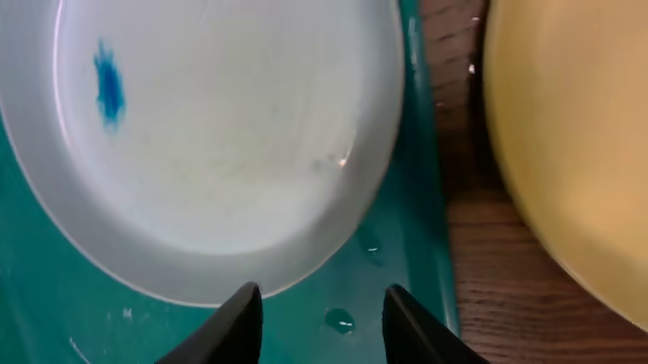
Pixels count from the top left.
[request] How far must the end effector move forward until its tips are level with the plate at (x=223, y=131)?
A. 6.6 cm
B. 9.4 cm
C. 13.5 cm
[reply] A. 6.6 cm
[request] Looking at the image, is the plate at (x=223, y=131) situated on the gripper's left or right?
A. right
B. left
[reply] B. left
